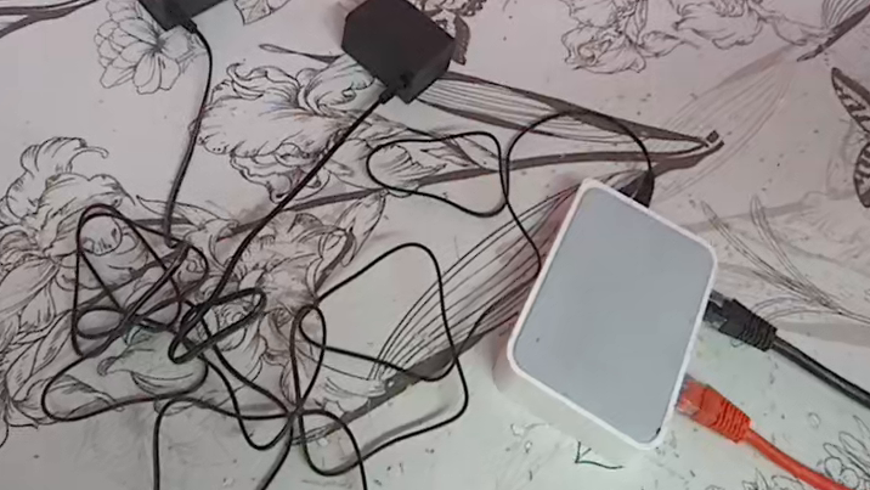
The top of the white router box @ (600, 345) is 23 millimeters above the table.
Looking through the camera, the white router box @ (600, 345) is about 342 millimeters away.
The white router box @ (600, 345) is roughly 70 millimeters across.
